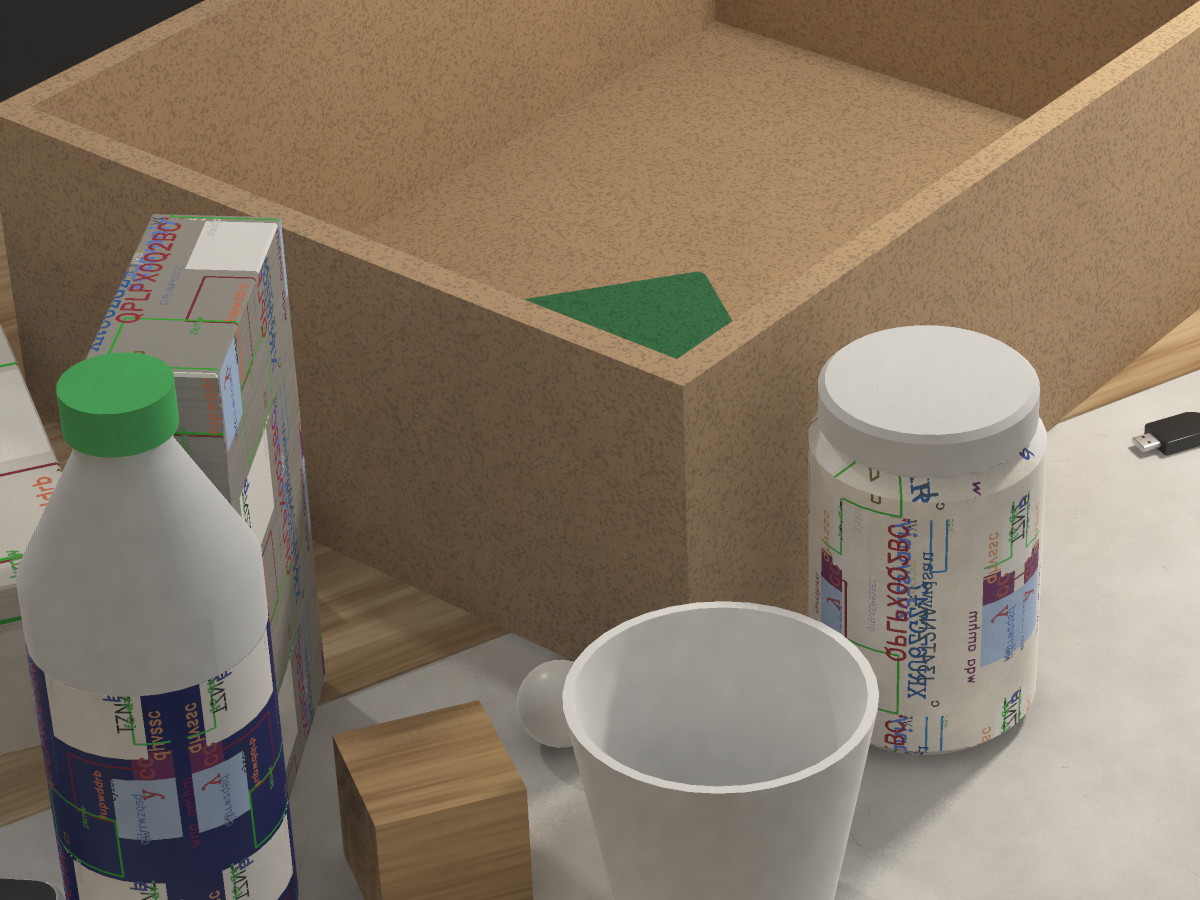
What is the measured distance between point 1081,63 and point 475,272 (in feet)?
0.850

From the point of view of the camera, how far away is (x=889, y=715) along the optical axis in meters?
1.001

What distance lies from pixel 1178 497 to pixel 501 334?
10.18 inches

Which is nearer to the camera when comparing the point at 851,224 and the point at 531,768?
the point at 531,768

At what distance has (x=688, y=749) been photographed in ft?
3.167

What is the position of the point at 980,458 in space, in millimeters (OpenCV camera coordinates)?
(109, 2, 954)

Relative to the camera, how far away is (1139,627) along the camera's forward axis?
3.493 ft

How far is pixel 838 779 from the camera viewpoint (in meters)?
0.895

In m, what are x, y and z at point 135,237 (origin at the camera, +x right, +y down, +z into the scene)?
(-0.154, -0.071, 1.107)

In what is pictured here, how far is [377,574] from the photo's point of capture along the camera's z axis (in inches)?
43.38

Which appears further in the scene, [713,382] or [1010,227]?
[1010,227]

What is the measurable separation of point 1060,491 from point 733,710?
21.6 centimetres

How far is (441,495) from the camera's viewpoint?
1063 mm

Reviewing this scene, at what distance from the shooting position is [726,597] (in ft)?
3.365

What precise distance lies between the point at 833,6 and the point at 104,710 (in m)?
0.621

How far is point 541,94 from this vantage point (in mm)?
1356

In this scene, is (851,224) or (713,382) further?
(851,224)
